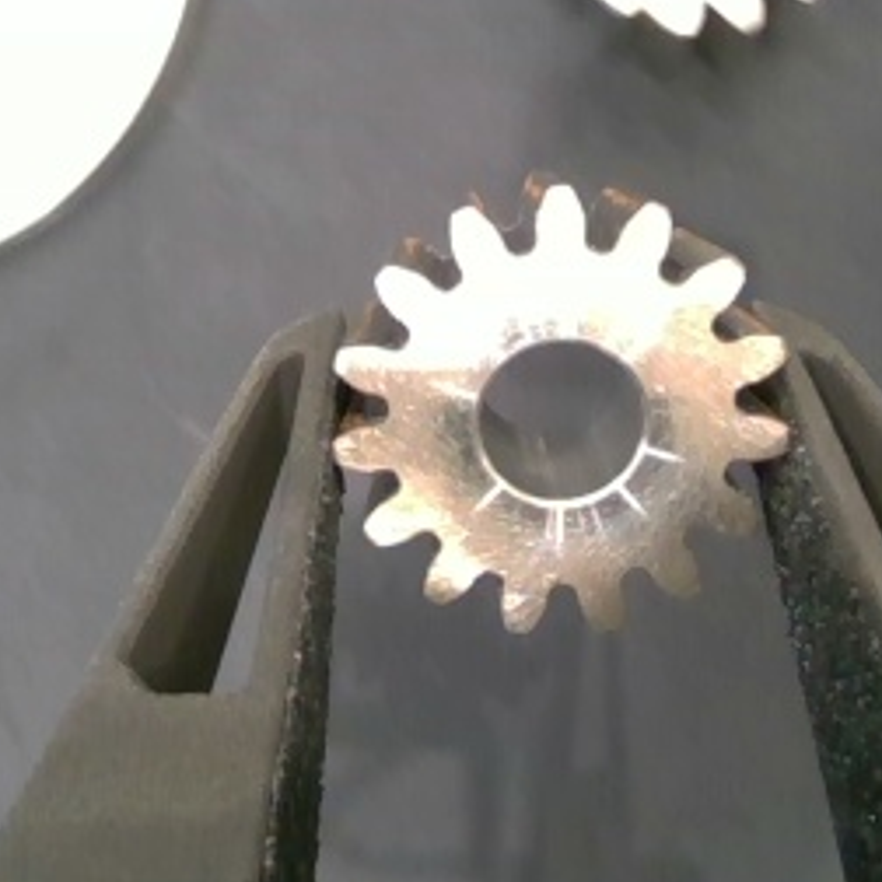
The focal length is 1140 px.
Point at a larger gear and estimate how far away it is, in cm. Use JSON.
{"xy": [579, 295], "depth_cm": 10.2}
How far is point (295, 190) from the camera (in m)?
0.21
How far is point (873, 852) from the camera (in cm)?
8.2
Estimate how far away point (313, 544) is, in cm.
8.8
